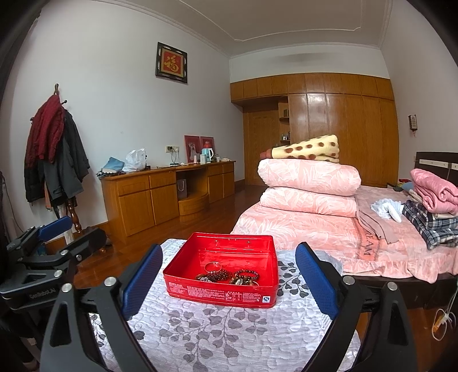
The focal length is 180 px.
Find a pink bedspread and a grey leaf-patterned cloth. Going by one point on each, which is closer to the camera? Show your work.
Pink bedspread: pixel (279, 198), depth: about 106.0 cm
Grey leaf-patterned cloth: pixel (182, 335), depth: about 24.1 cm
Compare the depths: 24.1 < 106.0
Answer: grey leaf-patterned cloth
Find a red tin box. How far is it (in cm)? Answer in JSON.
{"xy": [237, 252], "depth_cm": 53.5}
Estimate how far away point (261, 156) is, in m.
1.16
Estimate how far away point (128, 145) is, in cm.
184.0
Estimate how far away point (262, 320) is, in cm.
27.9
